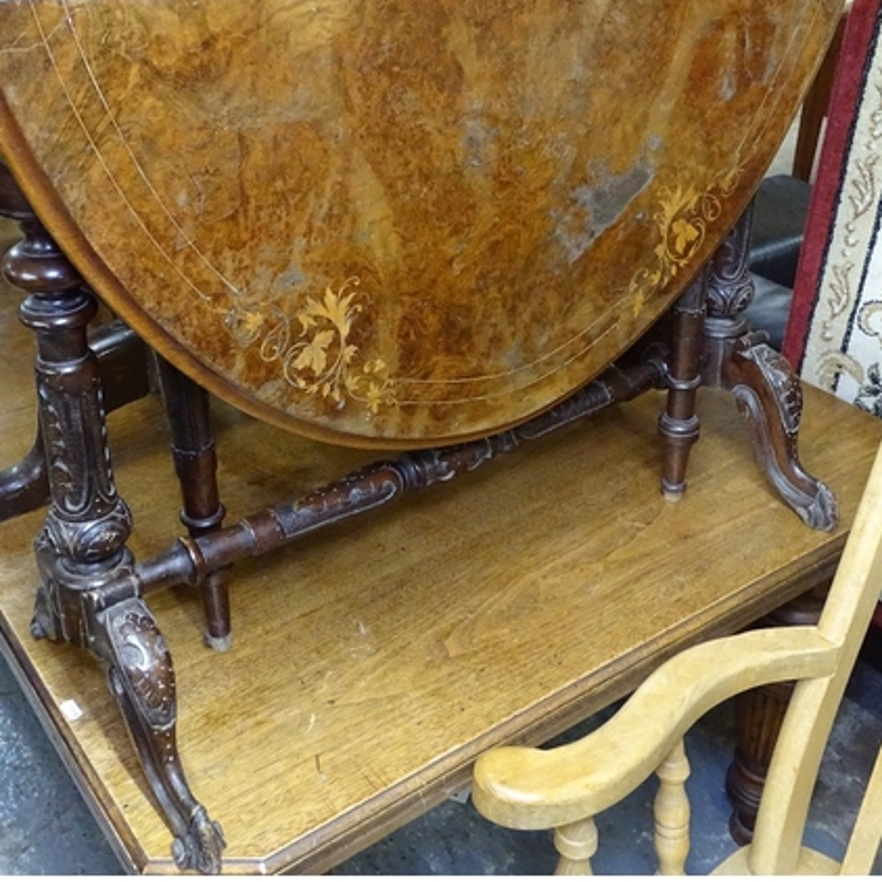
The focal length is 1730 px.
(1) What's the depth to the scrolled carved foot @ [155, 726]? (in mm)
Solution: around 1607 millimetres
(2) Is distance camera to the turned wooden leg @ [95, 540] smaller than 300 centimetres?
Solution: yes
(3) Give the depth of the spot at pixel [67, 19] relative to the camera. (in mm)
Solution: around 1411 millimetres
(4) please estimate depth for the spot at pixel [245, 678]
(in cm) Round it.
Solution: around 179 centimetres
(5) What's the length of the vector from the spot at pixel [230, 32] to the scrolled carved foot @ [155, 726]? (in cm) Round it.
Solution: around 64 centimetres
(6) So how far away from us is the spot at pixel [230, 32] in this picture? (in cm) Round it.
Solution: around 149 centimetres
